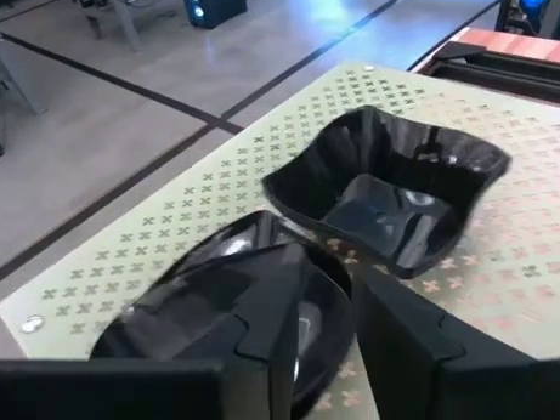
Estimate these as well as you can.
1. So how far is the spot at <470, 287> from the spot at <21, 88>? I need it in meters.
3.15
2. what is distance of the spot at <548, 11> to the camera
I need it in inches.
60
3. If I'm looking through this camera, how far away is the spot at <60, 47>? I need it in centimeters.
338
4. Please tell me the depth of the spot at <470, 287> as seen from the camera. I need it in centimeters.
18
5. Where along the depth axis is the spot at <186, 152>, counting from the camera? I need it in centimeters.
203
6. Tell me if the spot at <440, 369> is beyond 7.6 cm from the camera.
no
